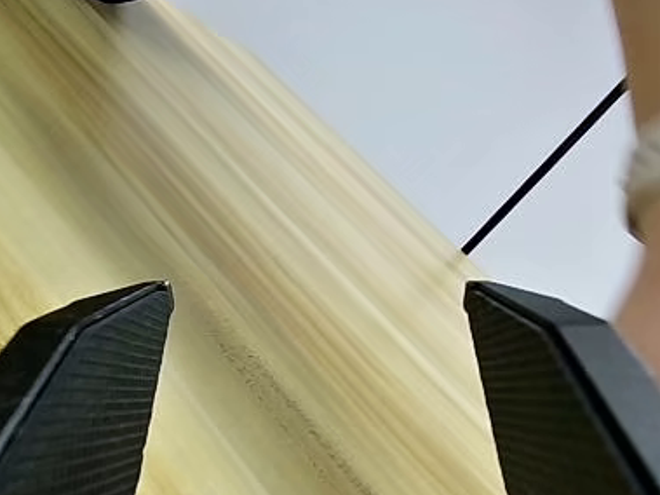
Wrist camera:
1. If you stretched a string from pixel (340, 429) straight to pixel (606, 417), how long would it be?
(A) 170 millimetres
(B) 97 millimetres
(A) 170 millimetres
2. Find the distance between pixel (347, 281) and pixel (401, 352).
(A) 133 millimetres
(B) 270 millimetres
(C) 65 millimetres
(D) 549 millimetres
(C) 65 millimetres
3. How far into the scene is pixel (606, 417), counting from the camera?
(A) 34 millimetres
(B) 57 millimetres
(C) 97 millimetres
(B) 57 millimetres
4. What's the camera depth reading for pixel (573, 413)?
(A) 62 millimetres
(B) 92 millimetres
(A) 62 millimetres
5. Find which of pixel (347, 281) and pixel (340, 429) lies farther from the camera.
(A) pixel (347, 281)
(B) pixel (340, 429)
(A) pixel (347, 281)
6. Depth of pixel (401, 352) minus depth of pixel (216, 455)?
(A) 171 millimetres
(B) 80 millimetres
(A) 171 millimetres
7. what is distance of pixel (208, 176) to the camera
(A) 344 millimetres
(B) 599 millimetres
(A) 344 millimetres
